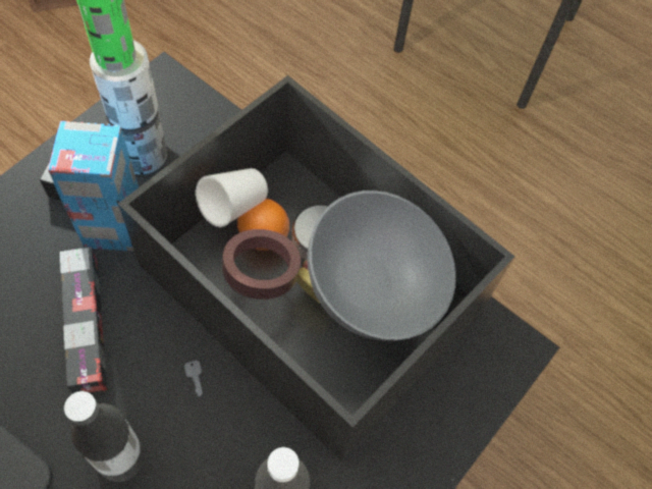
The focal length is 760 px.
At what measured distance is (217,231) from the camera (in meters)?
1.133

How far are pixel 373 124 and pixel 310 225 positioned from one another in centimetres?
98.8

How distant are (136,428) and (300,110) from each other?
1.600 ft

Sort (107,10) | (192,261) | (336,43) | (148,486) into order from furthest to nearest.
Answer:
1. (336,43)
2. (192,261)
3. (148,486)
4. (107,10)

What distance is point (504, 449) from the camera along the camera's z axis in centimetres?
165.0

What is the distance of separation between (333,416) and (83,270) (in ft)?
1.373

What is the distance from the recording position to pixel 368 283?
1013 mm

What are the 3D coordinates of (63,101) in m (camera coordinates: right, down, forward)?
(-0.691, -0.377, 2.016)

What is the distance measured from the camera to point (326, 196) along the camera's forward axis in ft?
3.852

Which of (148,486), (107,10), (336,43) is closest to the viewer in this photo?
(107,10)

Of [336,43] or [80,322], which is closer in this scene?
[80,322]

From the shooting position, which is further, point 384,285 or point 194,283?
point 384,285

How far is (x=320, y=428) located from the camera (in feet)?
3.126

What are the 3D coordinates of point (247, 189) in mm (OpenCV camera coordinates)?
(-105, -73, 1022)

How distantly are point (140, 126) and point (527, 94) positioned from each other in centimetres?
127.3

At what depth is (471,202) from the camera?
1943 mm

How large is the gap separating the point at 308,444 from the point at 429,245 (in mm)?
307

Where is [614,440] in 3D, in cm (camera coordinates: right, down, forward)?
(63.2, 42.9, 167.4)

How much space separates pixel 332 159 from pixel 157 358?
0.374 metres

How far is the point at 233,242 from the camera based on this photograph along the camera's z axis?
1018 mm

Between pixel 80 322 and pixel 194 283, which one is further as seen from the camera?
pixel 80 322

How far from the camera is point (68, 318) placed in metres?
1.016

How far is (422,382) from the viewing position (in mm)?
1046
